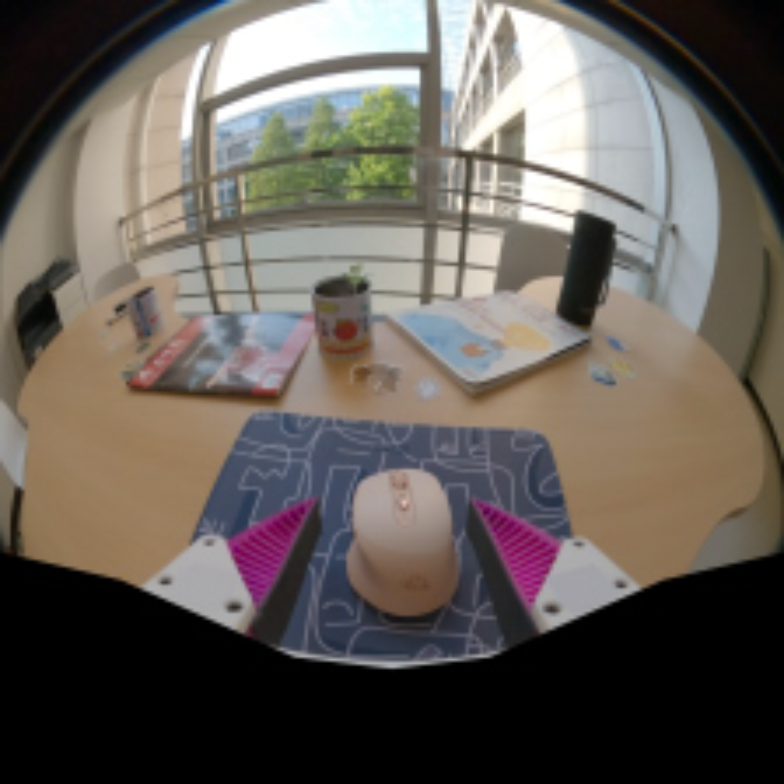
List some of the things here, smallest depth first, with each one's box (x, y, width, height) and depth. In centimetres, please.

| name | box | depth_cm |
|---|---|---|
| beige computer mouse | [346, 469, 112, 147] | 15.5 |
| dark blue mouse pad | [192, 413, 378, 249] | 25.7 |
| white plant pot | [312, 276, 59, 81] | 34.1 |
| small sticker | [416, 378, 25, 21] | 34.3 |
| green plant | [343, 266, 28, 28] | 34.8 |
| small sticker | [588, 360, 28, 25] | 37.4 |
| red magazine | [126, 312, 189, 84] | 38.8 |
| small sticker | [609, 357, 28, 21] | 39.2 |
| black cylindrical speaker | [556, 210, 60, 116] | 39.3 |
| white chair | [494, 224, 76, 66] | 105.9 |

